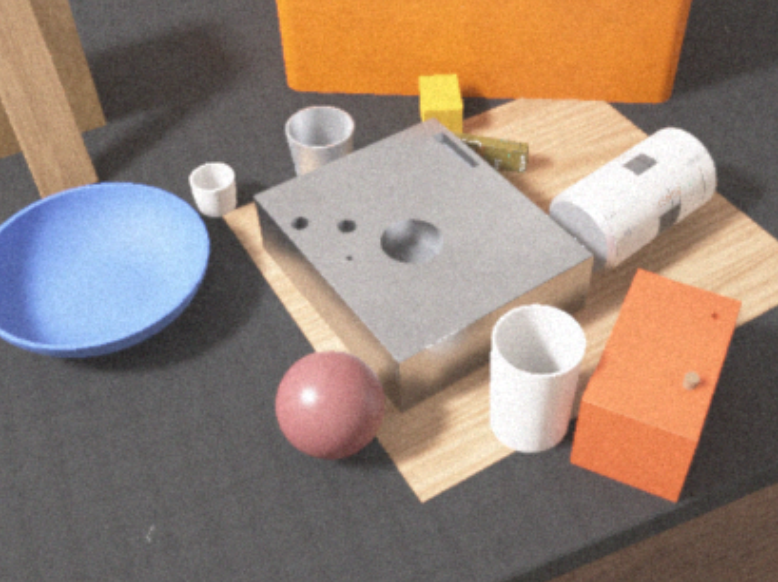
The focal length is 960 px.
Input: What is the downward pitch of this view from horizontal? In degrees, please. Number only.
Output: 48
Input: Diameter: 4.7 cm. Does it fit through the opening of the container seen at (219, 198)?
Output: nope
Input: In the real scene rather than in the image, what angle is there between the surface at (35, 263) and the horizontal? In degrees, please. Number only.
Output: 37
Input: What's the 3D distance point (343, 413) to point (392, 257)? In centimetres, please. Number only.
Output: 15.8
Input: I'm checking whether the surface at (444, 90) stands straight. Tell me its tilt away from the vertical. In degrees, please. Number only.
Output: 90
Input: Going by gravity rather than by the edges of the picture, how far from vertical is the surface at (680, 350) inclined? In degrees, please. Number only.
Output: 90
